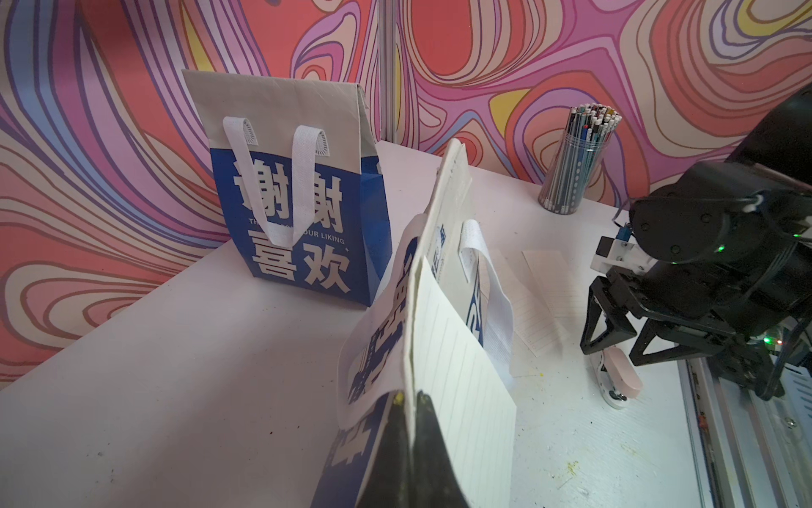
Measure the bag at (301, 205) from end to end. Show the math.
Real size ≈ 24.9 cm
Edges: (271, 78), (322, 292)
Apparent size = sqrt((322 - 271)^2 + (292 - 78)^2) = 220 px
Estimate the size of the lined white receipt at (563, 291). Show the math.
Real size ≈ 12.8 cm
Edges: (544, 250), (575, 316)
Apparent size = sqrt((575 - 544)^2 + (316 - 250)^2) = 73 px
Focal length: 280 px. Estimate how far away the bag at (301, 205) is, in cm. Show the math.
Distance from the camera = focal length * real size / apparent size = 280 * 24.9 / 220 = 31.7 cm
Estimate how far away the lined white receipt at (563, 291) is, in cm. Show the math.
Distance from the camera = focal length * real size / apparent size = 280 * 12.8 / 73 = 49.1 cm
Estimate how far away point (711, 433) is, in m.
0.324
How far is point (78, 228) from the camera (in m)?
0.356
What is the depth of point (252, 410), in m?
0.319
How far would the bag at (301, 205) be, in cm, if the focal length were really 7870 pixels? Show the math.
Distance from the camera = focal length * real size / apparent size = 7870 * 24.9 / 220 = 890.7 cm
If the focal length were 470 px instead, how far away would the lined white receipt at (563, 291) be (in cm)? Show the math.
Distance from the camera = focal length * real size / apparent size = 470 * 12.8 / 73 = 82.4 cm
